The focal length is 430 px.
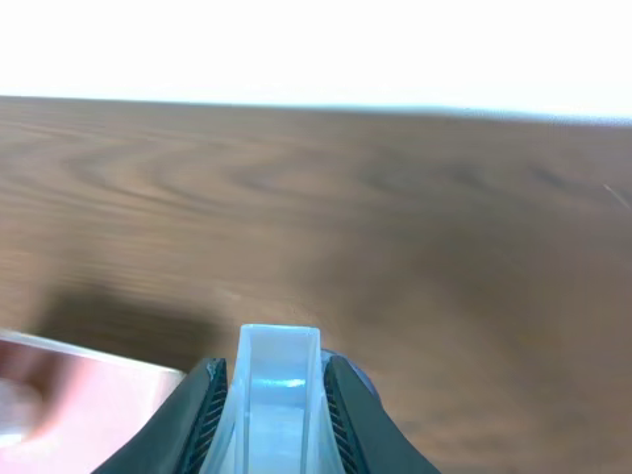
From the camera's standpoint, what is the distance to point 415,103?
1.577 feet

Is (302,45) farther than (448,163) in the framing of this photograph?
No

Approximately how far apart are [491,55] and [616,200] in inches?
7.31

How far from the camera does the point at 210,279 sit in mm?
415

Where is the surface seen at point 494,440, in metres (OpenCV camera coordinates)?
(0.142, 0.163, 0.358)

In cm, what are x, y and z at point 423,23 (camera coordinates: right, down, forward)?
(9.3, -18.9, 38.6)

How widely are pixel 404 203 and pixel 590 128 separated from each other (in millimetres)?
214

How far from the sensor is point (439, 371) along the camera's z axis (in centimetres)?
38.0

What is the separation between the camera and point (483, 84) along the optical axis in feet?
1.47

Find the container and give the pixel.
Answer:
(103, 395)

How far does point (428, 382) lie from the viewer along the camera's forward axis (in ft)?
1.23

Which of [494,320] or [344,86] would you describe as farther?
[344,86]

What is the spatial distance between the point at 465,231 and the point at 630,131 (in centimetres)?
21.0

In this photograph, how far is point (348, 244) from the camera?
1.407 feet

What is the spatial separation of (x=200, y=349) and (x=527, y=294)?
0.30m

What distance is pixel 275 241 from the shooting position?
0.43m

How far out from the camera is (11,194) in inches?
18.04

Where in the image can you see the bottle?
(277, 382)

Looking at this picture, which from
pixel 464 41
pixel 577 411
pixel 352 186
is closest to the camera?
pixel 577 411
